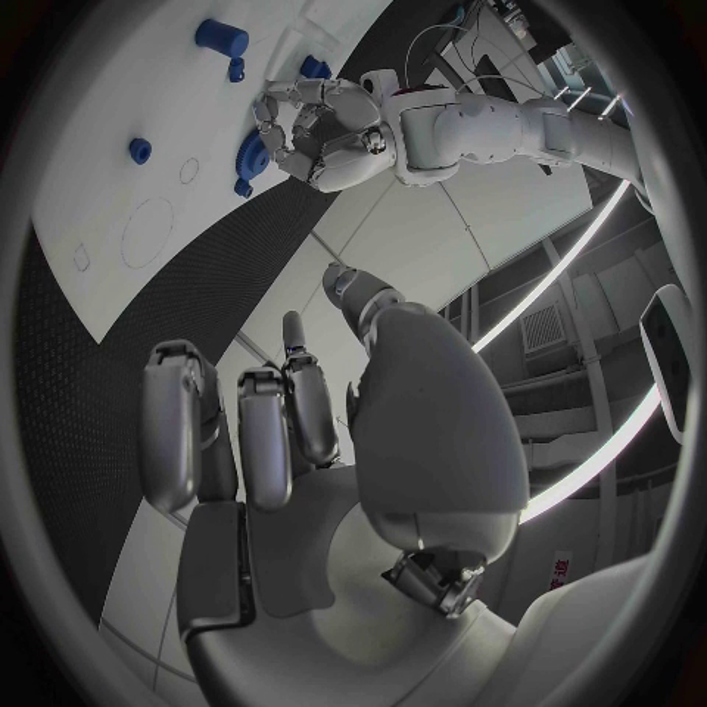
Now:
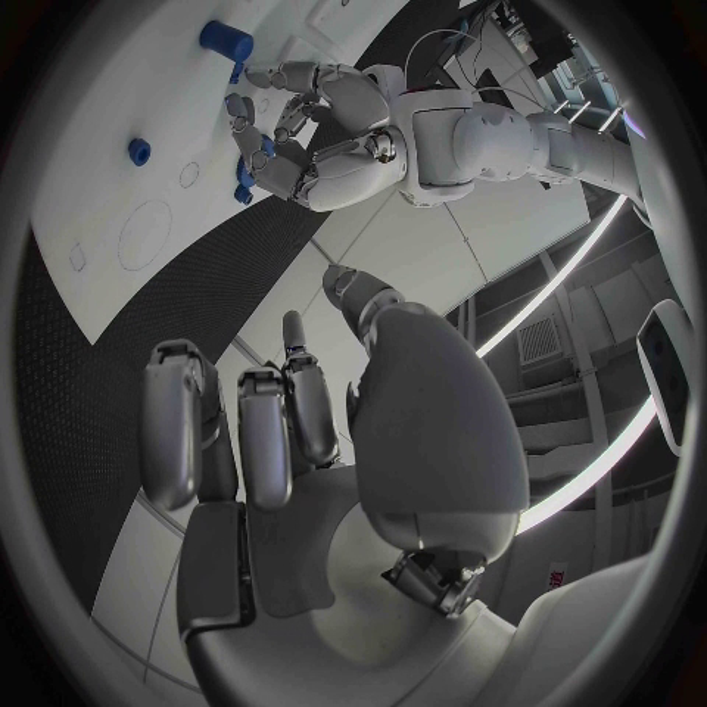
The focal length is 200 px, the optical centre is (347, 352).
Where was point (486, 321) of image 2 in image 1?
[490, 310]
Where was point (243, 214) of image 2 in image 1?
[243, 208]
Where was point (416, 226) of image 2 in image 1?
[417, 215]
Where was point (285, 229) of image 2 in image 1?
[285, 222]
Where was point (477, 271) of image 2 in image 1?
[480, 259]
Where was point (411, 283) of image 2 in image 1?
[413, 273]
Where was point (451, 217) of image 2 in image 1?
[452, 204]
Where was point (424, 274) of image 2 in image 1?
[427, 263]
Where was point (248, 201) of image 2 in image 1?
[248, 194]
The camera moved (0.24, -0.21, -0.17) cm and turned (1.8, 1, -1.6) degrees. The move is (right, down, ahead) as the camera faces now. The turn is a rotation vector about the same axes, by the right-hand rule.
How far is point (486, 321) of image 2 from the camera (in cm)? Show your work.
Same point in image 1: (490, 310)
Lens distortion: too large to triangulate
Depth ≈ 287.9 cm
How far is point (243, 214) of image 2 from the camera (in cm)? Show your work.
Same point in image 1: (243, 208)
Lens distortion: too large to triangulate
Depth ≈ 27.8 cm
